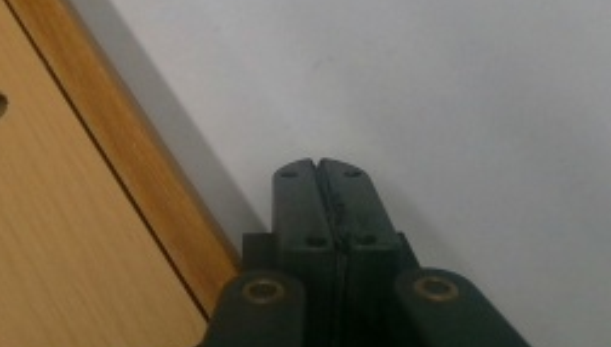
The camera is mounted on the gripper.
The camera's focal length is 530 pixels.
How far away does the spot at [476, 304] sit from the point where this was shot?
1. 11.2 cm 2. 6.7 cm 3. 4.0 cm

2.

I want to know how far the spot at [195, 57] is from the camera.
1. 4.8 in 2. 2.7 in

1.

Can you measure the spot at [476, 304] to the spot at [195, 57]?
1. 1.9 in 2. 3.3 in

2.

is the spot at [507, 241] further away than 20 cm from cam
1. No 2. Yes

1.

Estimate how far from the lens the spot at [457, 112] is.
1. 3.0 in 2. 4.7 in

2.

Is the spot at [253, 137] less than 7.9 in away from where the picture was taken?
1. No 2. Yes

2.

